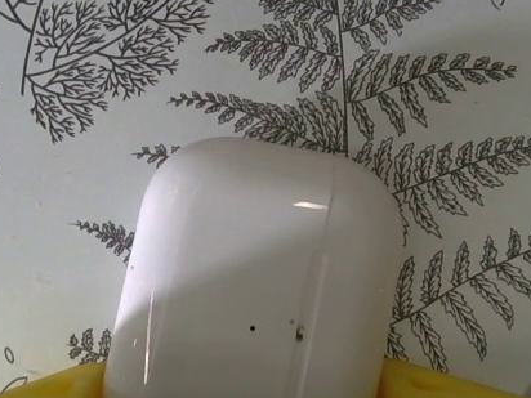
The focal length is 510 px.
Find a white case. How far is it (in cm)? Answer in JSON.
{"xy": [250, 339], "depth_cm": 7.6}
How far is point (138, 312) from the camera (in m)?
0.08
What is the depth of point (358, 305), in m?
0.08
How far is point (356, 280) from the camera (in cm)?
7.6
